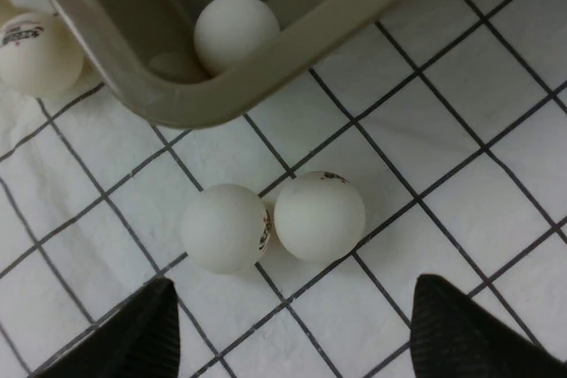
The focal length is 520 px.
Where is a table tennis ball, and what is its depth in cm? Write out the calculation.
Position in the image: (225, 223)
Endpoints: (183, 244), (267, 213)
Apparent size = √((267 − 183)² + (244 − 213)²) = 90 px
True size ≈ 3.9 cm
Distance = focal length × true size / apparent size = 520 × 3.9 / 90 = 22.5 cm
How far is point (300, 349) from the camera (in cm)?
24.7
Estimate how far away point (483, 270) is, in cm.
24.4
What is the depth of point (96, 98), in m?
0.27
